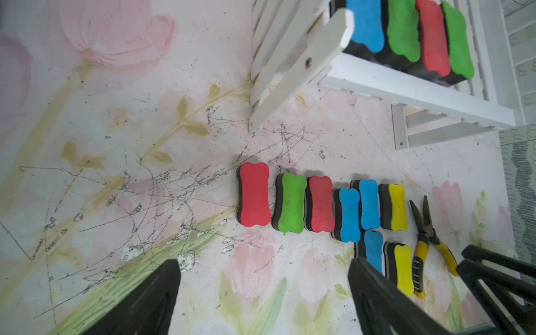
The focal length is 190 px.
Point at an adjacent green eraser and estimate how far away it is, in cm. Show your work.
Position in the image: (287, 220)
Opposite edges: (276, 201), (304, 203)
Apparent size = √((304 - 276)² + (203 - 201)²) = 28 px
Real size ≈ 3.7 cm
Depth = focal length × real size / apparent size = 190 × 3.7 / 28 = 25.1 cm
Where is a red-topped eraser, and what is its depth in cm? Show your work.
Position in the image: (252, 173)
Opposite edges: (239, 194), (268, 194)
Apparent size = 268 - 239 = 29 px
Real size ≈ 3.5 cm
Depth = focal length × real size / apparent size = 190 × 3.5 / 29 = 22.9 cm
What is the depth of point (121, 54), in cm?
21.2
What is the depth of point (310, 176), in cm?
28.0
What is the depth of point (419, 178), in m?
0.367
